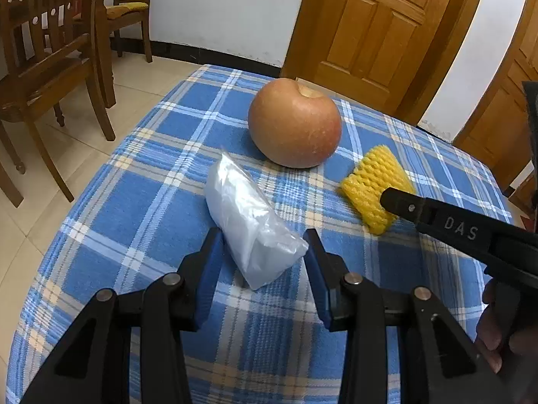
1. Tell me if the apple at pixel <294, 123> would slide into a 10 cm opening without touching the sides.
Yes
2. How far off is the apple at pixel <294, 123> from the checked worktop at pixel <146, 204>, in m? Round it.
0.12
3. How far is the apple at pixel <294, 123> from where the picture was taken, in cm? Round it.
16
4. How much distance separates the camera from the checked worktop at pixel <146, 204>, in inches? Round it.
6
